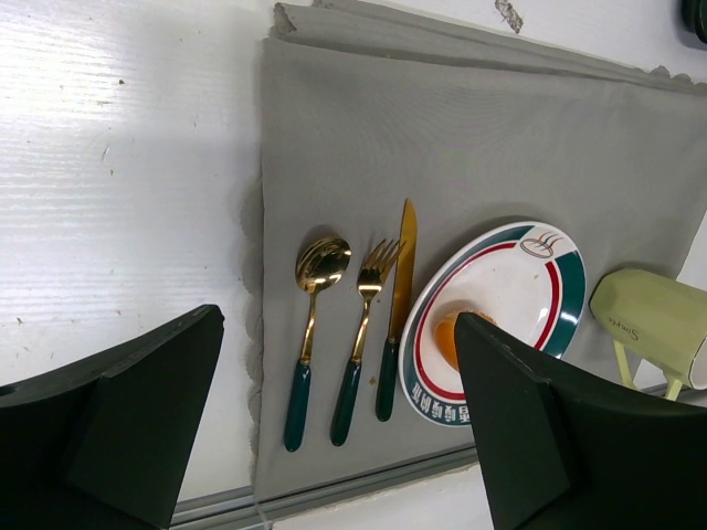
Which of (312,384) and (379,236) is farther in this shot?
(312,384)

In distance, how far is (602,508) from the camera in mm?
67

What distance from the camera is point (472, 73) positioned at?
284mm

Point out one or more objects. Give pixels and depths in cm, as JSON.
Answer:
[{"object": "plate", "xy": [567, 289], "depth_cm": 40.5}]

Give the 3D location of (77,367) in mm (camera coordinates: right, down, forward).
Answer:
(-58, 21, 90)

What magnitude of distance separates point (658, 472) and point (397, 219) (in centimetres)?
26.8

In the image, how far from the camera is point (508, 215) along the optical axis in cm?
35.8

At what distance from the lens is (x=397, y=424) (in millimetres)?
395

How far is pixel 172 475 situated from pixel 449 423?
0.326 metres

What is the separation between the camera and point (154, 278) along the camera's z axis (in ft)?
0.874

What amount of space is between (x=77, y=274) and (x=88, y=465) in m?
0.207

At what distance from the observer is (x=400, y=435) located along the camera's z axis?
0.402m

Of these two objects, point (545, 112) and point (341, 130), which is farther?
point (545, 112)

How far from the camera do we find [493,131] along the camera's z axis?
1.036ft

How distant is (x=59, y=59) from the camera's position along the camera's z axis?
0.691 ft

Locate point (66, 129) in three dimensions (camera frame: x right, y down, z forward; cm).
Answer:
(-14.8, -7.2, 22.2)

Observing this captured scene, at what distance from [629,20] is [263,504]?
50.2 cm

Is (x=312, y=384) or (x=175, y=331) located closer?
(x=175, y=331)
